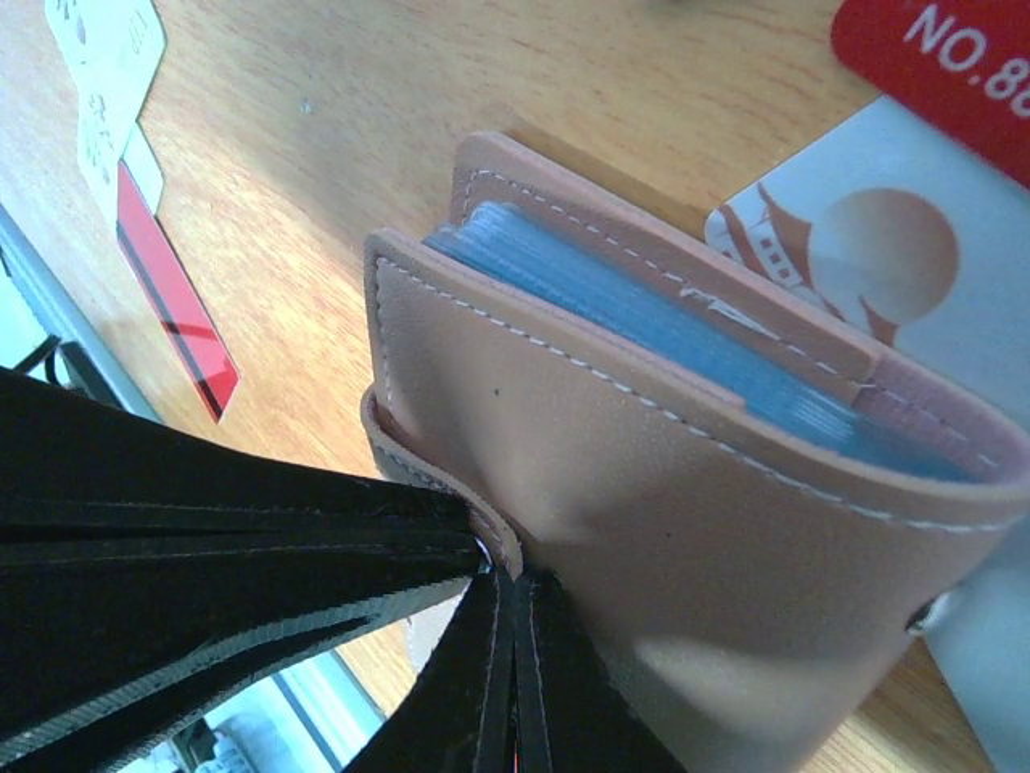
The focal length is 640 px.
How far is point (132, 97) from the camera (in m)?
0.179
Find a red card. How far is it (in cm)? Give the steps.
Location: (184, 318)
Edge pixels: (118, 194), (227, 398)
Apparent span = √((227 - 118)² + (398 - 194)²) = 231 px
Actual span ≈ 8.5 cm
Distance from the camera = focal length × actual span / apparent span = 640 × 8.5 / 231 = 23.5 cm
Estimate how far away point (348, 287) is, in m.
0.131
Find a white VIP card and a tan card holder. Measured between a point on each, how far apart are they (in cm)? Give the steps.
White VIP card: pixel (885, 224), depth ≈ 5.6 cm
Tan card holder: pixel (749, 570), depth ≈ 6.5 cm
Difference across the image ≈ 3.5 cm
Depth difference = 6.5 - 5.6 = 0.9 cm
Total distance = √(difference across the image² + depth difference²) = √(3.5² + 0.9²) = 3.6 cm
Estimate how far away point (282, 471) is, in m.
0.080
